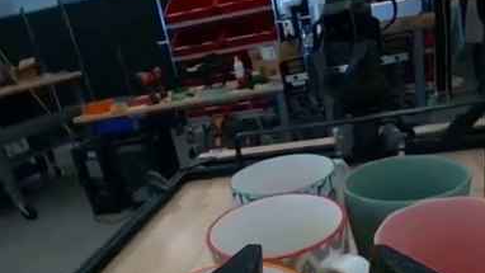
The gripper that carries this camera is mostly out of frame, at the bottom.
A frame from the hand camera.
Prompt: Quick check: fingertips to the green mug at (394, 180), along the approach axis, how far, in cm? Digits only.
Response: 22.6

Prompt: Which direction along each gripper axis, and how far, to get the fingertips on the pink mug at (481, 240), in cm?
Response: right 10.7 / down 5.4 / forward 12.6

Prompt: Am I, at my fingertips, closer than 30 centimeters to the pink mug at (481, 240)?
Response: Yes.

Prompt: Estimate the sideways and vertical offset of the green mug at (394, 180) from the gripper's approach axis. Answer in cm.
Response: right 7.8 / down 4.9

